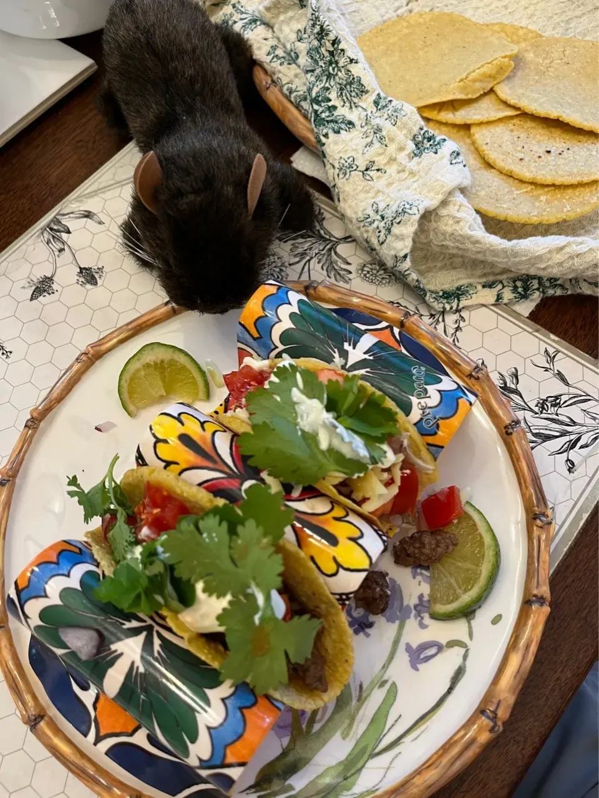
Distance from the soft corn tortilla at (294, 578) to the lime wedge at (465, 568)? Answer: 9.4 centimetres
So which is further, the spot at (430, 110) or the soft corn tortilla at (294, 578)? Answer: the spot at (430, 110)
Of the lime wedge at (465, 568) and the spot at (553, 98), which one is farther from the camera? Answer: the spot at (553, 98)
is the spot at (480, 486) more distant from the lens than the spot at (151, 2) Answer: no
